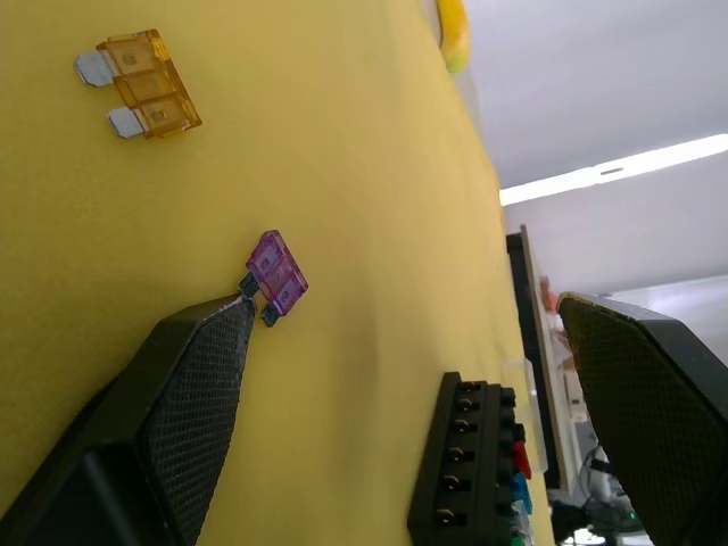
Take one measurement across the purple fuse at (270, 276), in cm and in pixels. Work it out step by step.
Physical size ~ 1.7 cm
Endpoints: (253, 251), (292, 307)
Size in the image = sqrt((292 - 253)**2 + (307 - 251)**2) = 68 px
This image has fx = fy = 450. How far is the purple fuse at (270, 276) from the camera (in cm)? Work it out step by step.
Distance = focal length * physical size / size in the image = 450 * 1.7 / 68 = 11.2 cm
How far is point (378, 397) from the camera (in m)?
0.155
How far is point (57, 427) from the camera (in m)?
0.061
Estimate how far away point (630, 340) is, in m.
0.073
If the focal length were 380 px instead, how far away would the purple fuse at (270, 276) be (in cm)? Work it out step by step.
Distance = focal length * physical size / size in the image = 380 * 1.7 / 68 = 9.5 cm
